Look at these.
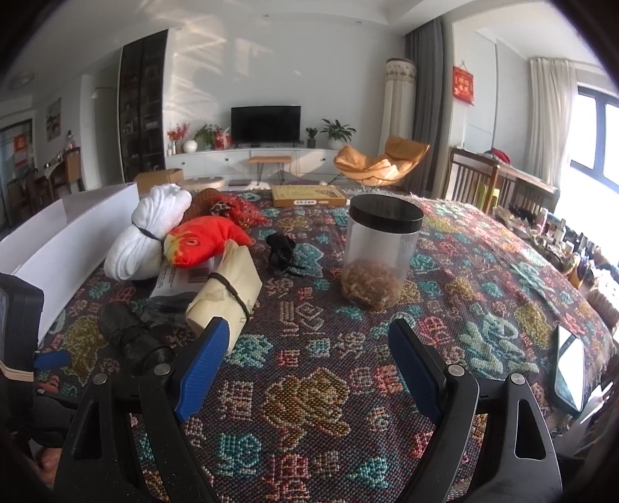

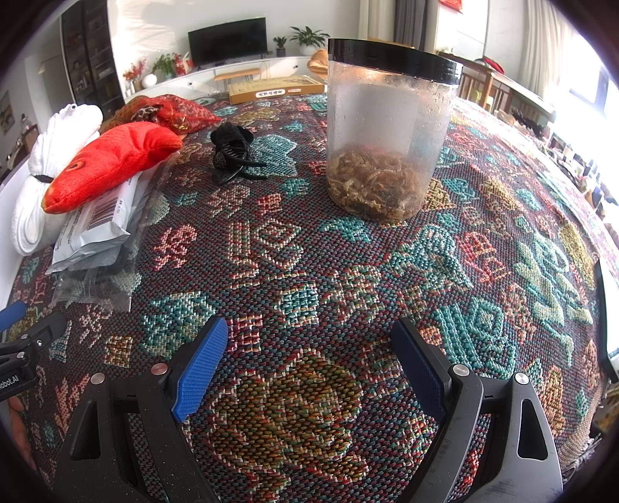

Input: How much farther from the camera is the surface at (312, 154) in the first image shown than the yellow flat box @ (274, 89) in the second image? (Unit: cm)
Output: 233.2
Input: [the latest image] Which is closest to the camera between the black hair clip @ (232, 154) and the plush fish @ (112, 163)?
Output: plush fish
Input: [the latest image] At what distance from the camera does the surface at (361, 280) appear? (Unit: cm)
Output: 13.4
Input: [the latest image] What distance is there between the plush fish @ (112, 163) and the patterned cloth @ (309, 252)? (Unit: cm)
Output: 15.6
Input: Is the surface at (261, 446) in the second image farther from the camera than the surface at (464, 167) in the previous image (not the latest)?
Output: No.
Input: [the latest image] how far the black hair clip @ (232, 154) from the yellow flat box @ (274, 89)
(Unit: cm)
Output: 26.9
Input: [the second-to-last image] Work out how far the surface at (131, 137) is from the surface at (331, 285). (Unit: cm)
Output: 357.7
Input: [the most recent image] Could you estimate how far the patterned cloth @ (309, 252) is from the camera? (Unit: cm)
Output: 14.6
